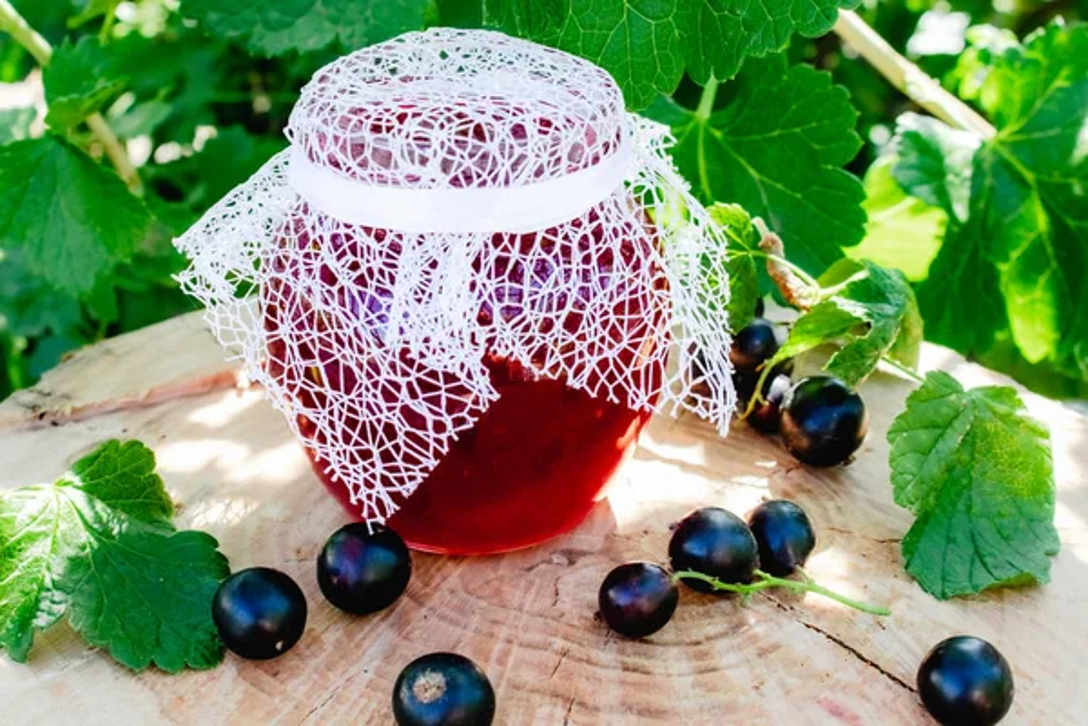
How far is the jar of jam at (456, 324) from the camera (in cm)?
29.3
